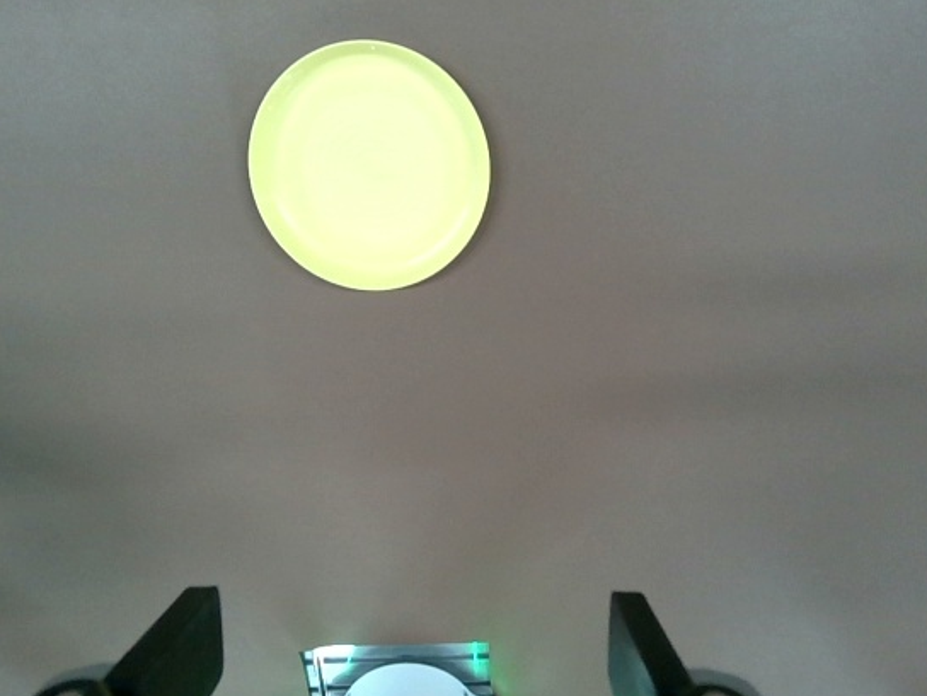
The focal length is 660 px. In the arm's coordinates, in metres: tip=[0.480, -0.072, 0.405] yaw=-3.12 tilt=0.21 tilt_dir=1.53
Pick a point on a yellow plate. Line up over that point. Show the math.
Yellow plate: at (368, 147)
Going straight down, the gripper lands at: (453, 280)
Gap right in the picture ≈ -0.063 m
Gap up in the picture ≈ 0.106 m
Picture right, in the arm's axes = (cos(yaw), sin(yaw)) = (cos(-3.12), sin(-3.12)) = (-1.000, -0.022)
Picture up, in the arm's axes = (-sin(yaw), cos(yaw)) = (0.022, -1.000)
Move = gap right × picture right + gap up × picture up = -0.063 × (-1.000, -0.022) + 0.106 × (0.022, -1.000) = (0.065, -0.105) m
New position = tip + move = (0.480, -0.072) + (0.065, -0.105) = (0.545, -0.177) m
Length of the move = √(0.065² + (-0.105)²) = 0.123 m
Already lined up (within 0.02 m)? 0.123 ≥ 0.02, so no
